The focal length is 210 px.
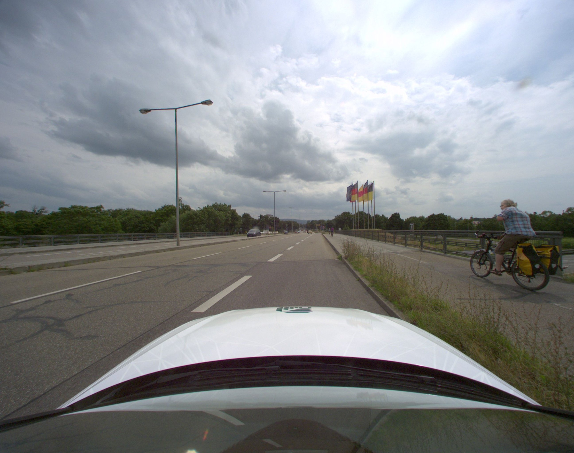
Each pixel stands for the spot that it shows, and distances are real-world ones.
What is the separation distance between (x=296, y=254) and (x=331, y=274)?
18.6 ft

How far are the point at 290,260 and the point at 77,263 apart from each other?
28.2 feet

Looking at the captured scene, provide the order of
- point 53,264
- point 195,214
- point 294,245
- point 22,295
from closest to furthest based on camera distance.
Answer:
point 22,295
point 53,264
point 294,245
point 195,214

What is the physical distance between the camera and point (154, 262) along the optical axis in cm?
939

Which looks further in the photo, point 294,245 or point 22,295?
point 294,245

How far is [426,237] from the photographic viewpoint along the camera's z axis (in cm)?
1128

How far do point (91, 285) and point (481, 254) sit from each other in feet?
33.0

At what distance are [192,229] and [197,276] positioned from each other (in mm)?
54869

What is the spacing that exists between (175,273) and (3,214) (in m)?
109

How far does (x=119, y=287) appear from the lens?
551 cm

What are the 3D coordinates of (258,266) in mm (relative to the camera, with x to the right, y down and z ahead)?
(-1317, 1636, 8581)

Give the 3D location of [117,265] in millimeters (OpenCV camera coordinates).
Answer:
(-7061, 1593, 8712)

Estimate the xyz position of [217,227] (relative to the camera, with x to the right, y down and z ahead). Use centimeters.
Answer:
(-1963, 71, 5751)

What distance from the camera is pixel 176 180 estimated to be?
619 inches

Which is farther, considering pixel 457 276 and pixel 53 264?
pixel 53 264

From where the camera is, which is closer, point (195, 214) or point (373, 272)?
point (373, 272)

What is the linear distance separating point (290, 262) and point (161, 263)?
5484 millimetres

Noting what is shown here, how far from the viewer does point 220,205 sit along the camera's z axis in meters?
65.1

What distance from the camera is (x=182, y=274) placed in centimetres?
699

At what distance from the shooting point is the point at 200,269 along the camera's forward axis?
25.9 feet

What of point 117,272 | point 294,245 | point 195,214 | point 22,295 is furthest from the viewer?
point 195,214

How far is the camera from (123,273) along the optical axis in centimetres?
718

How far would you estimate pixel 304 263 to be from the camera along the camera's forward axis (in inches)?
367
